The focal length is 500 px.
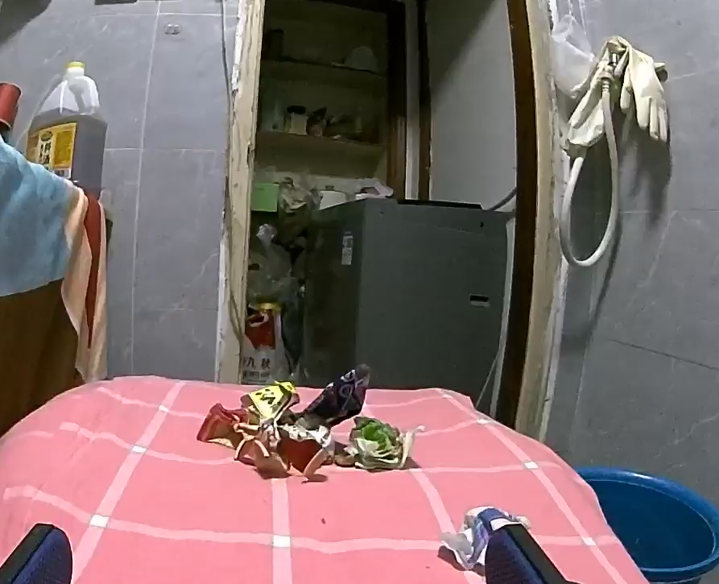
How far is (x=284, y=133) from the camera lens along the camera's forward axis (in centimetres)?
216.0

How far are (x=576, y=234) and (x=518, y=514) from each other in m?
0.939

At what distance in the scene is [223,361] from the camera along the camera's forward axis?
2.912 feet

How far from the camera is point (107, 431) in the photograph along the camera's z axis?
0.336 m

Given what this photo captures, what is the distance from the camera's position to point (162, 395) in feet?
1.530

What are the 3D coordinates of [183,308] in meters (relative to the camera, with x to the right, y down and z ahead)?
(-0.316, 0.025, 0.857)

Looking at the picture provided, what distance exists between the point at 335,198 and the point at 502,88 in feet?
3.089

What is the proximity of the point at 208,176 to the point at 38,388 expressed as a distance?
1.731ft

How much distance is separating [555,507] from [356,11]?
2.509 metres

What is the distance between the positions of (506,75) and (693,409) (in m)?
1.222

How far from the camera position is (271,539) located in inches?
9.65

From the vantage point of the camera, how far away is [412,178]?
7.370 ft

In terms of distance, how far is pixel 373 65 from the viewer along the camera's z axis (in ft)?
7.450

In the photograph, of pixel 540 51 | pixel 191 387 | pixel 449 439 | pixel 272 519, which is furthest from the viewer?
pixel 540 51

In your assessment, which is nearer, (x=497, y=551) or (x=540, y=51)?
(x=497, y=551)

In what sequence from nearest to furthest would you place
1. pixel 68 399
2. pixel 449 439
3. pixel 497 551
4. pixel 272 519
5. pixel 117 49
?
pixel 497 551, pixel 272 519, pixel 68 399, pixel 449 439, pixel 117 49

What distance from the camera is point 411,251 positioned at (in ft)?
4.534

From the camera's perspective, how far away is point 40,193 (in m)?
0.393

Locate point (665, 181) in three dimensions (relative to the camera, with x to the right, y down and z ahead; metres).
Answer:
(0.662, -0.266, 0.901)

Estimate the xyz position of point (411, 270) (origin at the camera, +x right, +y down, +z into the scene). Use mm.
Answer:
(145, -63, 1386)

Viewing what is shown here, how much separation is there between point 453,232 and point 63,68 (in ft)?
3.588

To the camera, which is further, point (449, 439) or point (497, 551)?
point (449, 439)

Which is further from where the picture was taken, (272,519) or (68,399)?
(68,399)
